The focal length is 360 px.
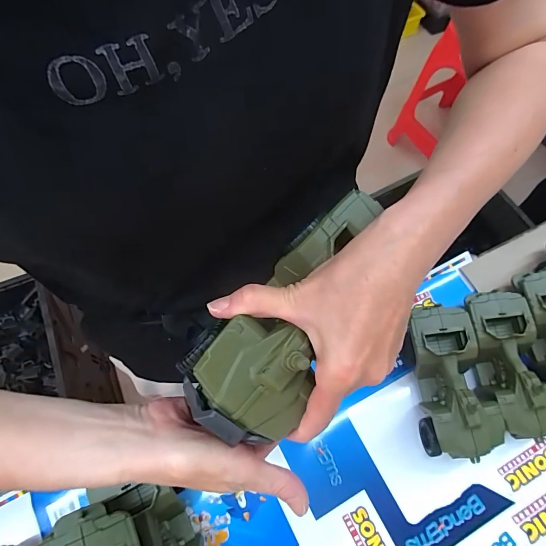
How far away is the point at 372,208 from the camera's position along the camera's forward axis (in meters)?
0.252

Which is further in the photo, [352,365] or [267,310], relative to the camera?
[267,310]

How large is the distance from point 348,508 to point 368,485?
3.6 centimetres

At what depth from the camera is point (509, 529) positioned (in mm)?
377

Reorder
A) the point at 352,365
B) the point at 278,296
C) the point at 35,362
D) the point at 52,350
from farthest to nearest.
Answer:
the point at 35,362
the point at 52,350
the point at 278,296
the point at 352,365

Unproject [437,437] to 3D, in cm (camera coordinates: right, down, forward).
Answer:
(18.6, 18.7, 37.5)

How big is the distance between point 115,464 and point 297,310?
0.136 meters

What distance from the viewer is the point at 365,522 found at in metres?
0.393

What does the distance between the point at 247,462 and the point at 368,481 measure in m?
0.273

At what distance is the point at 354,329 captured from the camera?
192 millimetres

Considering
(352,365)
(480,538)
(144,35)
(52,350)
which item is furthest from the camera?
(52,350)

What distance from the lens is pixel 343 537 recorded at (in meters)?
0.386

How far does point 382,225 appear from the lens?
203mm

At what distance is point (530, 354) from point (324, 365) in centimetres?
40.9

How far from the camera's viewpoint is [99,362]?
108.8 centimetres

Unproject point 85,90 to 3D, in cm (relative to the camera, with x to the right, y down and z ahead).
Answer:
(-6.5, -6.2, 13.8)

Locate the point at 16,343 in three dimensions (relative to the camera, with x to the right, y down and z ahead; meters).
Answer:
(-0.698, 0.200, 1.028)

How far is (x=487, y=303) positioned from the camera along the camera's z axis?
0.440 meters

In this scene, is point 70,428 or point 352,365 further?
point 70,428

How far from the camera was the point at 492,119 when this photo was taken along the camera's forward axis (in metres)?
0.237

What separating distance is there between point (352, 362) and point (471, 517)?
14.51 inches

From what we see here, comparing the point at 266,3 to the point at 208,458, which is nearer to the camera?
the point at 266,3

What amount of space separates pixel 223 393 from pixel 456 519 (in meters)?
0.381
